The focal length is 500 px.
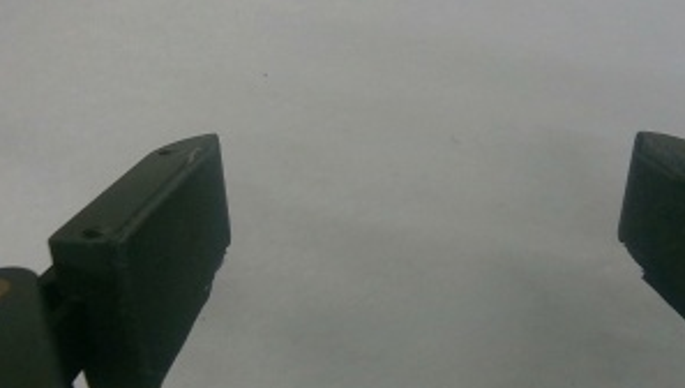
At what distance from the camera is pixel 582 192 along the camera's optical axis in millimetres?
132

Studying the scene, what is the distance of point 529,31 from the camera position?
0.156 m

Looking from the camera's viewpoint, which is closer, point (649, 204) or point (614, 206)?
point (649, 204)

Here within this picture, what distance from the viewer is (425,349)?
0.119 m

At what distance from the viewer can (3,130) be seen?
15.4 cm

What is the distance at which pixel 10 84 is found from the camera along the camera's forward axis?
0.161 metres

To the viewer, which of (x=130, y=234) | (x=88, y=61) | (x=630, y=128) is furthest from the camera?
(x=88, y=61)

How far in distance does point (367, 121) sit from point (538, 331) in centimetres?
7.3

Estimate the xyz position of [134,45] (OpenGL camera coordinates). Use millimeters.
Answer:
(-66, 48, -164)

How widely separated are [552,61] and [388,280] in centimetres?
8.7

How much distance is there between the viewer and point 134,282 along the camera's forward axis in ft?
0.226

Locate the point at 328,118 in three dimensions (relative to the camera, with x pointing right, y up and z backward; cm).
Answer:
(-0.4, 2.2, -14.8)

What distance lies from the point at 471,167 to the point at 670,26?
88 mm

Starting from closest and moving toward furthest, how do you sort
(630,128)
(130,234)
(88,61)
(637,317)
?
(130,234)
(637,317)
(630,128)
(88,61)

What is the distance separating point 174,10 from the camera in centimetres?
17.0

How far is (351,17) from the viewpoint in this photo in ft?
0.537

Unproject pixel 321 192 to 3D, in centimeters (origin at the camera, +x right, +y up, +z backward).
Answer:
(-0.5, 0.0, -13.8)

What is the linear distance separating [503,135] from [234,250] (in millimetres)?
81

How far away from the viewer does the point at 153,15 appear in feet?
0.555

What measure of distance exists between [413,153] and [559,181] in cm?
4.1

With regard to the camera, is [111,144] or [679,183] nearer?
[679,183]

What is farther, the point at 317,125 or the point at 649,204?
the point at 317,125

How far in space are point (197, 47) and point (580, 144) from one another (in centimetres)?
12.2
